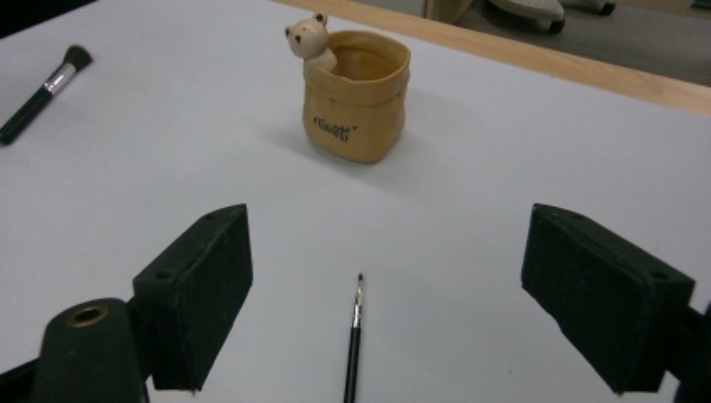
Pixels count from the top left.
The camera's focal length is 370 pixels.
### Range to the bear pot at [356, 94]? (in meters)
It's about 0.246 m away.

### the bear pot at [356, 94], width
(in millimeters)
It measures about 72 mm.

